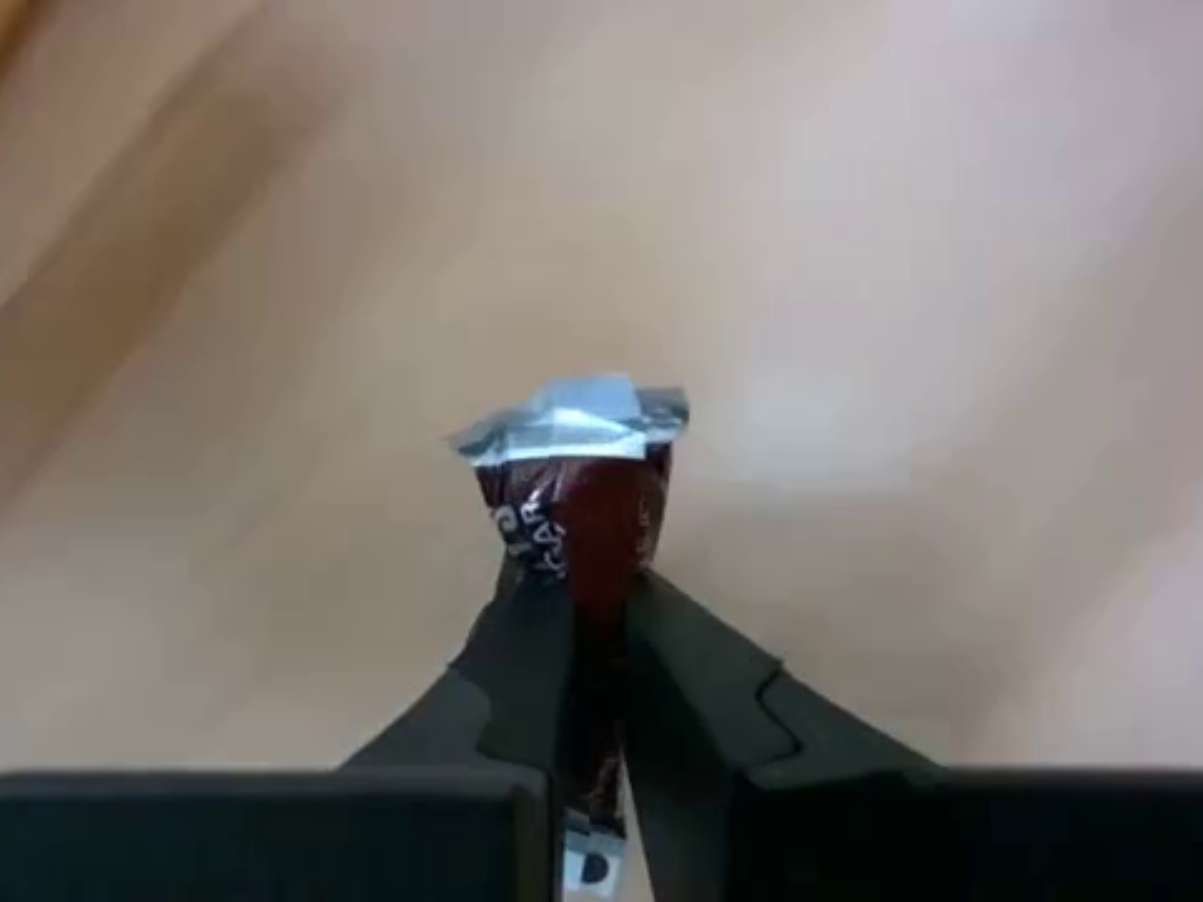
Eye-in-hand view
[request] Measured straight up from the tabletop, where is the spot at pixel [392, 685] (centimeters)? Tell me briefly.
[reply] Measured up from the tabletop, the spot at pixel [392, 685] is at 0.0 cm.
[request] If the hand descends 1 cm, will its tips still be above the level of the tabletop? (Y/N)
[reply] Y.
